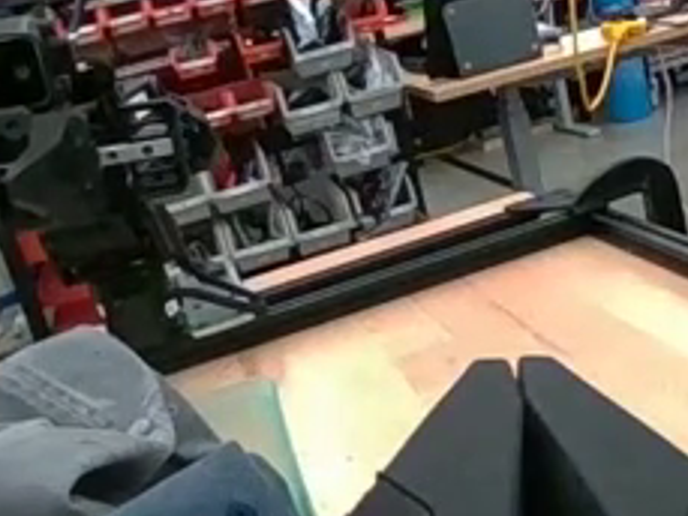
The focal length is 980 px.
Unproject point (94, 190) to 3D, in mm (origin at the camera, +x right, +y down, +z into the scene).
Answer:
(-139, -38, 554)

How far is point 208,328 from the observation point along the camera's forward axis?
30.01 inches

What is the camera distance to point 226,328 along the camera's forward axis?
0.759m

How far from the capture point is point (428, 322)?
70.4cm

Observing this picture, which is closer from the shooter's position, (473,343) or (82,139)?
(82,139)

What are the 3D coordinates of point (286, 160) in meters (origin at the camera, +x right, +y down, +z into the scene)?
(-0.144, -0.253, 2.527)

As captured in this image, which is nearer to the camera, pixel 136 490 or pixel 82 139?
pixel 136 490

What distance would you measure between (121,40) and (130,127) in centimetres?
185.5

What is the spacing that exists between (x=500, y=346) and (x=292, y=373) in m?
0.151

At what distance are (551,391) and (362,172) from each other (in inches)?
94.19

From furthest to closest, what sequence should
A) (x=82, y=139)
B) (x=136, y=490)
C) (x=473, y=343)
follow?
1. (x=473, y=343)
2. (x=82, y=139)
3. (x=136, y=490)

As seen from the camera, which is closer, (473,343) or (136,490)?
(136,490)

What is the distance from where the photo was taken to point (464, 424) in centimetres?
8.5

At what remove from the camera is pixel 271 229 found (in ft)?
8.173

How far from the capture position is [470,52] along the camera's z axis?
2492 mm

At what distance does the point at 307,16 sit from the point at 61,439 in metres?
2.117

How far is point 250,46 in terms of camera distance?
238.5cm

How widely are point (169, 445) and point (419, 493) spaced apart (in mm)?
344

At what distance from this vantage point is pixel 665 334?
1.896 ft

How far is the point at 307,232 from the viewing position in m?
2.474

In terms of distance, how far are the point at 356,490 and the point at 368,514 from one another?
0.450 metres

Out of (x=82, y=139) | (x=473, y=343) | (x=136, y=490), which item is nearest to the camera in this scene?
(x=136, y=490)

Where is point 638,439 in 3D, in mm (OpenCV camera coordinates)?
(25, 15, 80)
